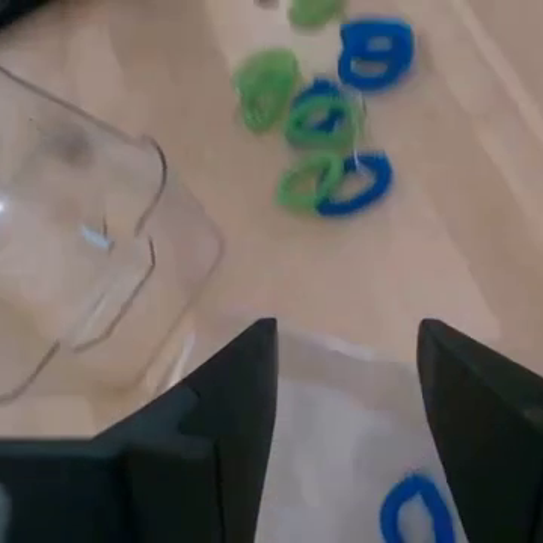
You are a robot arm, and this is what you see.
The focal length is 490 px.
### In the picture, would the blue keychain at (x=367, y=30) be moved right or left to get to the green keychain at (x=266, y=80)?
Left

### Compared with 0.02 m, is the green keychain at (x=266, y=80) narrower?
No

